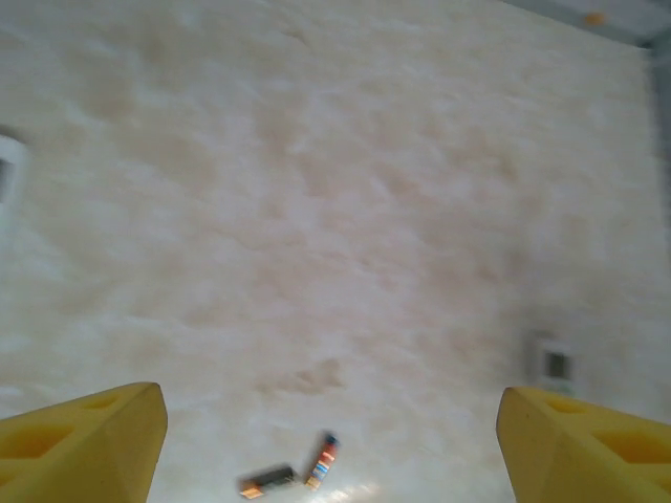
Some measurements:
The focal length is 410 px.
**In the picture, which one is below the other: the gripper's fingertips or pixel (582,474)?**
Pixel (582,474).

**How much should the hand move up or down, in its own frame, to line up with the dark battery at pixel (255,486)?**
Down 225 mm.

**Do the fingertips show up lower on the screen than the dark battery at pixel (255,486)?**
No.

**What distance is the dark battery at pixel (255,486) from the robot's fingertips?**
Approx. 269 mm.

